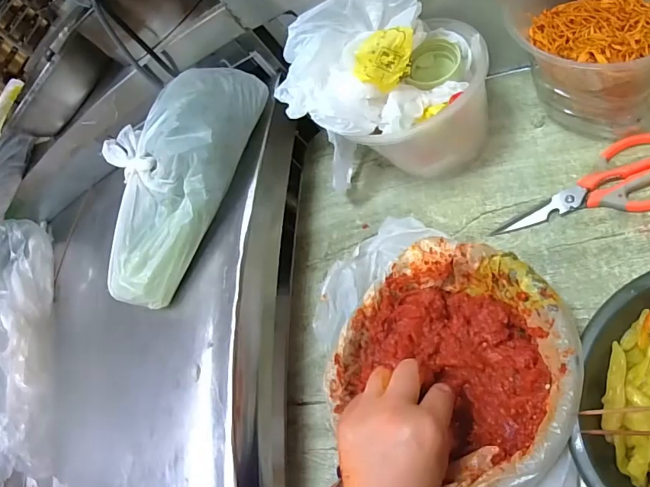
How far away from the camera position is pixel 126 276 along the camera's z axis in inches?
18.44

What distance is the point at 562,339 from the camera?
0.987 ft

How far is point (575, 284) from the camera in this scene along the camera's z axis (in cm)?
37.7

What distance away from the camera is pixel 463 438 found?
0.35 meters

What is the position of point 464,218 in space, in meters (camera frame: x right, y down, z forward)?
(0.143, -0.027, 0.471)

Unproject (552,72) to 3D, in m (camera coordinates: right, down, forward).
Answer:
(0.197, -0.167, 0.381)

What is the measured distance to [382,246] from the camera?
46.8 centimetres

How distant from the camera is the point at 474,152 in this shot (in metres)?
0.49

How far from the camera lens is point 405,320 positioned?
0.40 m

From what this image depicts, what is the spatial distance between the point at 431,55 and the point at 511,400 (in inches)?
14.39

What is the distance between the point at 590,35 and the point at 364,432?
0.39m

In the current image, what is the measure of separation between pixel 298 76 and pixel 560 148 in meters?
0.28

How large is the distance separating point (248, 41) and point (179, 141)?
16.6cm

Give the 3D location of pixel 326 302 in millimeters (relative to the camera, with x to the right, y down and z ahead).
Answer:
(2, 58, 471)

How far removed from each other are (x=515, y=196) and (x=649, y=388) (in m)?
0.24

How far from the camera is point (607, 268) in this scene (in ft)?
1.20

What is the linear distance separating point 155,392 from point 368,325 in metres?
0.23

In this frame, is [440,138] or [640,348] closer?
[640,348]

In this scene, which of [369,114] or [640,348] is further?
[369,114]

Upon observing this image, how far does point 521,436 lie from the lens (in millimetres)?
306
